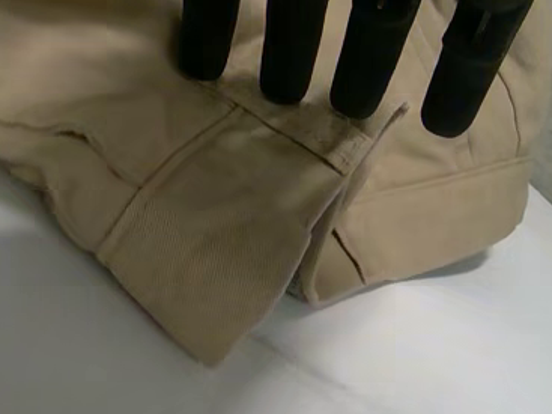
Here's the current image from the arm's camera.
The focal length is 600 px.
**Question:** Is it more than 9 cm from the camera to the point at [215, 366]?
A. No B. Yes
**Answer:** B

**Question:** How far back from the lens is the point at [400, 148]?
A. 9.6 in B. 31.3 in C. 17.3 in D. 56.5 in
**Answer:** A

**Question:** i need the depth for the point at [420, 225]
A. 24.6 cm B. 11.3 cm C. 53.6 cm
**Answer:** A

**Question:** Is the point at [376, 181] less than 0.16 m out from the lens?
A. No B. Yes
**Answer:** A

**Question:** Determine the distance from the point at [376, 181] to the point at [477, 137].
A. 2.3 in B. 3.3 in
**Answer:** A

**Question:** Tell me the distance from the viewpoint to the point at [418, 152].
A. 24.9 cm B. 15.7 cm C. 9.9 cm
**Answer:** A

